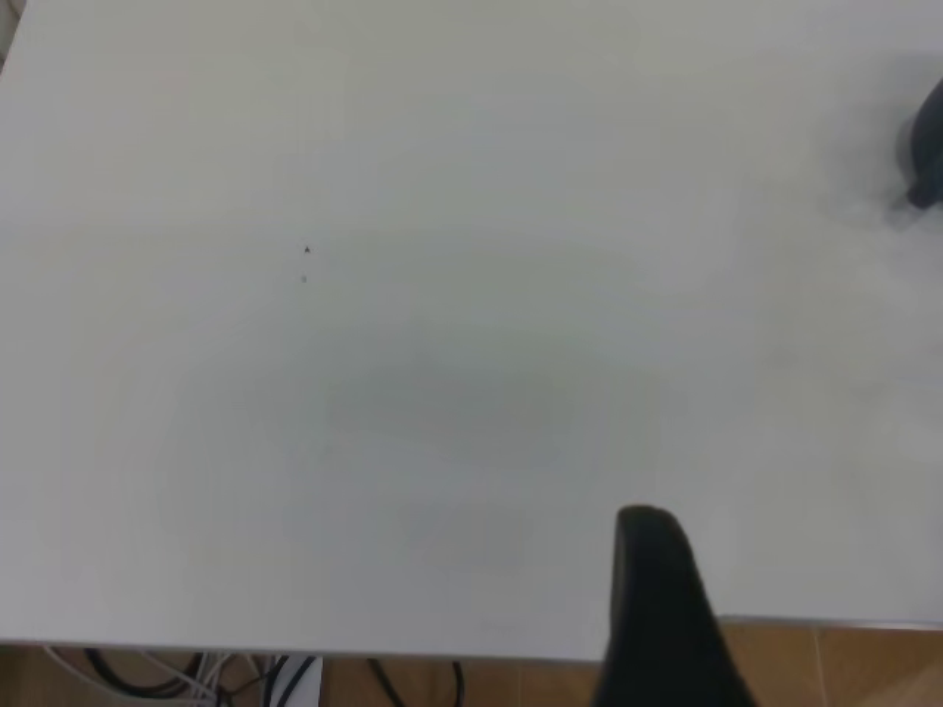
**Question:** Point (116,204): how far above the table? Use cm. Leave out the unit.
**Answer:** 0.0

